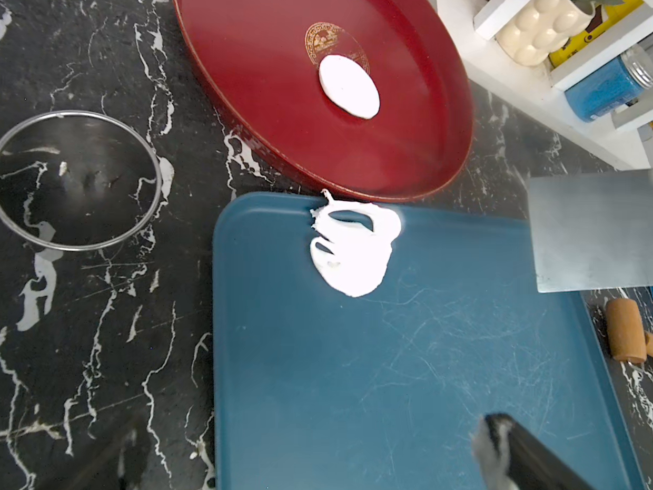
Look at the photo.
To grasp the small round white dumpling wrapper, the gripper must open about 6.7 centimeters.
Measured from the camera, the small round white dumpling wrapper is 32.5 centimeters away.
The camera sees the blue tray seen at (357, 388) at a depth of 23.4 centimeters.
